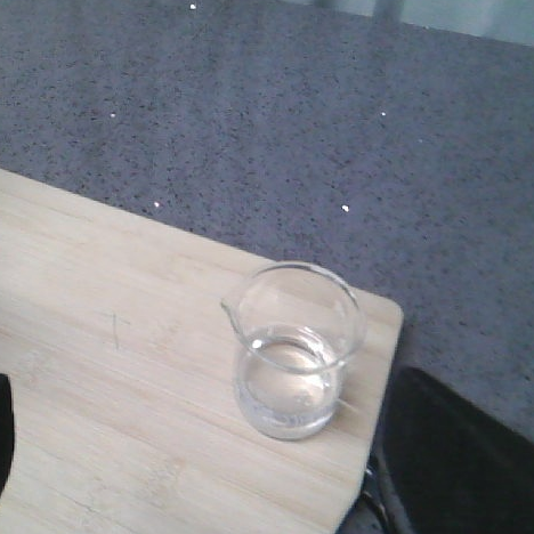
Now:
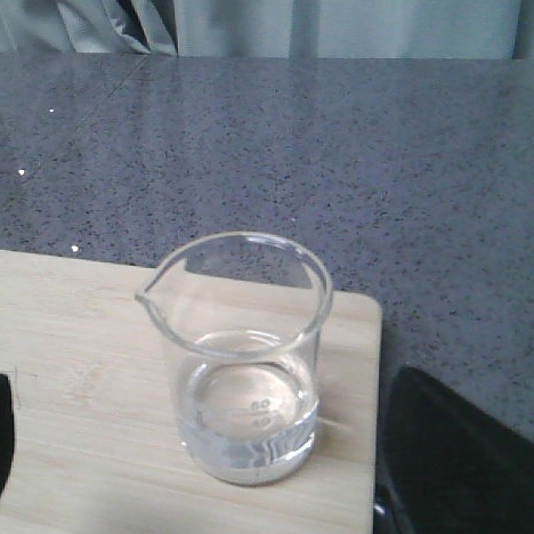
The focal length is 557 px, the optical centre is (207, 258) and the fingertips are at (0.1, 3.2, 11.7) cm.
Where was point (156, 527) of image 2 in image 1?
[211, 455]
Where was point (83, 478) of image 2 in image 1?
[162, 410]
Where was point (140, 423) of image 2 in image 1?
[205, 377]
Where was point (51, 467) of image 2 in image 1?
[139, 397]
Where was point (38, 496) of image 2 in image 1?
[130, 417]
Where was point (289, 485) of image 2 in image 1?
[306, 444]
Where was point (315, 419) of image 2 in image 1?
[334, 401]
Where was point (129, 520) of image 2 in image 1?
[193, 446]
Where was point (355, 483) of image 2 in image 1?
[354, 452]
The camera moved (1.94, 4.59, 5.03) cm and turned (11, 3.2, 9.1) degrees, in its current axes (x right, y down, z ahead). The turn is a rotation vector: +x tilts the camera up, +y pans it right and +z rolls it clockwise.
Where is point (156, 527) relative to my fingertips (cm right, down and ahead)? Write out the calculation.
Same point in image 1: (211, 455)
Lens distortion: small
Without the rotation = (211, 455) rotated by (-11, -3.2, -9.1) degrees = (222, 584)
Shift in x = 222 − 156 = 66 px
Pixels from centre = 222 − 207 = 15 px
Depth = (focal length × move right − pixels from centre × move ahead) ÷ shift = (557 × 1.94 − 15 × 5.03) ÷ 66 = (1080.58 − 75.45) ÷ 66 = 1005.13 ÷ 66 = 15.2 cm
Right of the camera = (x − centre x) × depth ÷ focal length = (156 − 207) × 15.2 ÷ 557 = -1.4 cm
Down from the camera = (y − centre y) × depth ÷ focal length = (527 − 258) × 15.2 ÷ 557 = 7.3 cm
Offset = (right, down, depth) − fingertips = (-1.4, 7.3, 15.2) − (0.1, 3.2, 11.7) = (-1.5, 4.1, 3.5) cm
Is that point where the fingertips would close? no
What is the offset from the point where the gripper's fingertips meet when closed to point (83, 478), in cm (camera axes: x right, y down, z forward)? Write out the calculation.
Same point in image 1: (162, 410)
Lens distortion: small
Without the rotation = (162, 410) rotated by (-11, -3.2, -9.1) degrees = (162, 542)
Shift in x = 162 − 83 = 79 px
Pixels from centre = 162 − 207 = -45 px
Depth = (focal length × move right − pixels from centre × move ahead) ÷ shift = (557 × 1.94 − (-45) × 5.03) ÷ 79 = (1080.58 − (-226.35)) ÷ 79 = 1306.93 ÷ 79 = 16.5 cm
Right of the camera = (x − centre x) × depth ÷ focal length = (83 − 207) × 16.5 ÷ 557 = -3.7 cm
Down from the camera = (y − centre y) × depth ÷ focal length = (478 − 258) × 16.5 ÷ 557 = 6.5 cm
Offset = (right, down, depth) − fingertips = (-3.7, 6.5, 16.5) − (0.1, 3.2, 11.7) = (-3.8, 3.3, 4.8) cm
Is that point where the fingertips would close? no
